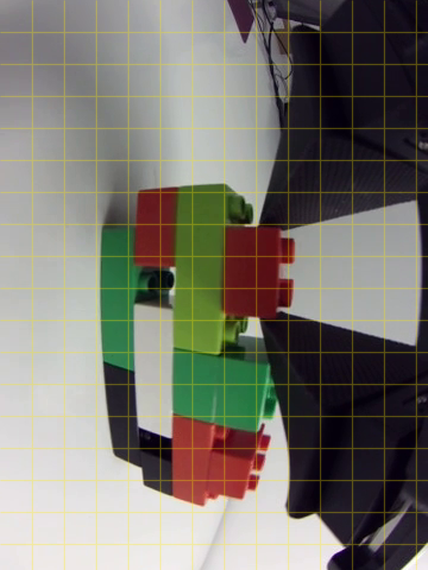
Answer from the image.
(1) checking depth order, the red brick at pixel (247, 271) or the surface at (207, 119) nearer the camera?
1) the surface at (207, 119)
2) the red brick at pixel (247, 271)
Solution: 2
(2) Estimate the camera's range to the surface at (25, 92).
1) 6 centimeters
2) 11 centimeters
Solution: 1
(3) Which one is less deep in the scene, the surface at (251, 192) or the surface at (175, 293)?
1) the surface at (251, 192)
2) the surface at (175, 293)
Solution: 2
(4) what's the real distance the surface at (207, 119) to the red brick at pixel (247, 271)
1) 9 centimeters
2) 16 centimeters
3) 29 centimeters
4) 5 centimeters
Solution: 2
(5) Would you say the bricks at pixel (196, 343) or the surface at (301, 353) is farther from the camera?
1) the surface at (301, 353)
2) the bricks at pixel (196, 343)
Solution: 2
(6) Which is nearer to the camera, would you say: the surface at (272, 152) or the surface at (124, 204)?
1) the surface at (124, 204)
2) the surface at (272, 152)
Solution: 1
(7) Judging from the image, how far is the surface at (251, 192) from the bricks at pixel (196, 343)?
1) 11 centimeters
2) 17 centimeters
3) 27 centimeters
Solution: 3
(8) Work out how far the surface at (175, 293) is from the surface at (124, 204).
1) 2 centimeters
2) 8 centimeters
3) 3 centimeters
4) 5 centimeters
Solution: 4
